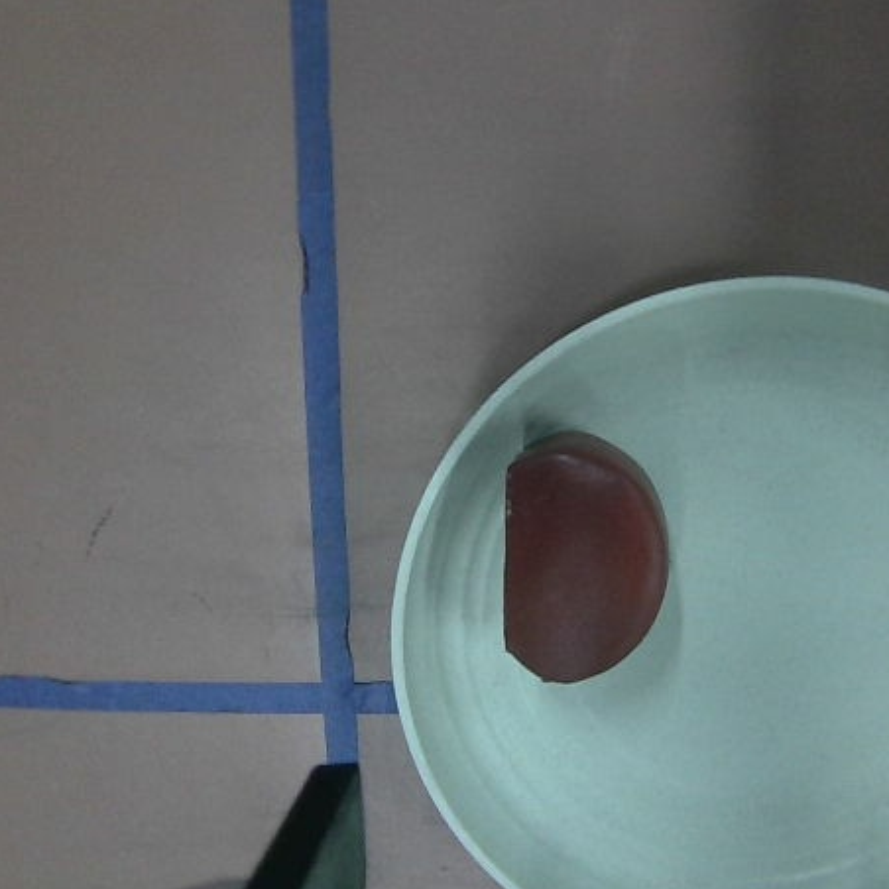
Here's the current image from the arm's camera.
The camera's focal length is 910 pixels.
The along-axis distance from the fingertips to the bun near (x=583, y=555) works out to 68 mm.
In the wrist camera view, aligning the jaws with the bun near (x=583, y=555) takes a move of 8 mm to the left and 26 mm up.
